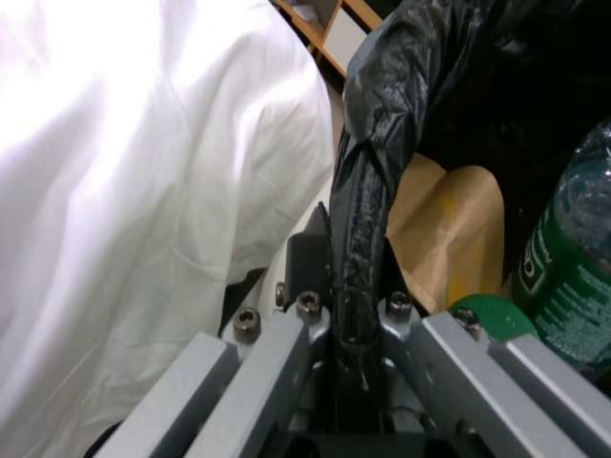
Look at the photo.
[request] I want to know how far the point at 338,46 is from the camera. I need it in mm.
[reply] 1660
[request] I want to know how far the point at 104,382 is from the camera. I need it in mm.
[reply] 196
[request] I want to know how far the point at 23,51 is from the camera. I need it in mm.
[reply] 129
